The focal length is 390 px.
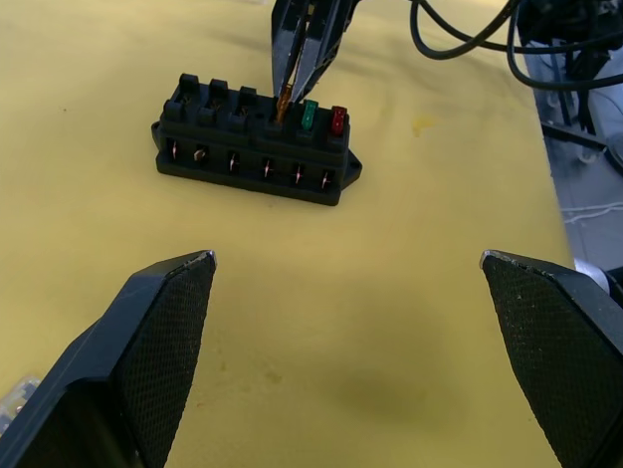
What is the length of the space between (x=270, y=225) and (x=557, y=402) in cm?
14.1

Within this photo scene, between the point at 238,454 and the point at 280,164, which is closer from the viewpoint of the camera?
the point at 238,454

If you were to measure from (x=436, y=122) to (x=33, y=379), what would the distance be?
25.2cm

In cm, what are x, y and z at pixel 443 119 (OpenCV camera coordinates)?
(8.9, -7.7, 26.3)

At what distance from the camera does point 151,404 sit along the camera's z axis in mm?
66

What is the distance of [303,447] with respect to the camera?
0.130 m

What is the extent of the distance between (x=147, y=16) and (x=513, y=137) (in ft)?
0.945

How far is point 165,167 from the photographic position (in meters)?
0.193

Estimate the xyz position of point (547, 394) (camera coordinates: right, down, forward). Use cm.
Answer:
(4.6, 3.1, 7.6)

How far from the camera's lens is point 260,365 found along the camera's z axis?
146 mm

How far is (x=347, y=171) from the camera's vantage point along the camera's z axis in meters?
0.208

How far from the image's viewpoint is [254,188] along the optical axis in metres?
0.198

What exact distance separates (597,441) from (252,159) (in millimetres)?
163

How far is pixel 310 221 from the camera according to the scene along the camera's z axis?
7.70 inches

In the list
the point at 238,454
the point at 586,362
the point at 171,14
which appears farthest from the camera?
the point at 171,14

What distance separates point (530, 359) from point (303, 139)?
13.4cm

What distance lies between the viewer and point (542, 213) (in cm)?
22.0

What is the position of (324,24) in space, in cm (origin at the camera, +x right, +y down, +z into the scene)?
(0.6, -9.8, 18.2)

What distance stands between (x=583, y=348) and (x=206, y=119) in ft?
0.548

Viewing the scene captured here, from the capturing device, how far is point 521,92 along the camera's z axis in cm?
30.3

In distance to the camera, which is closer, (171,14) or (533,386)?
(533,386)

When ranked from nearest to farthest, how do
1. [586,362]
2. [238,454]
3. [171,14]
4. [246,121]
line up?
1. [586,362]
2. [238,454]
3. [246,121]
4. [171,14]

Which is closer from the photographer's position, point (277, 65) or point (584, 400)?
point (584, 400)
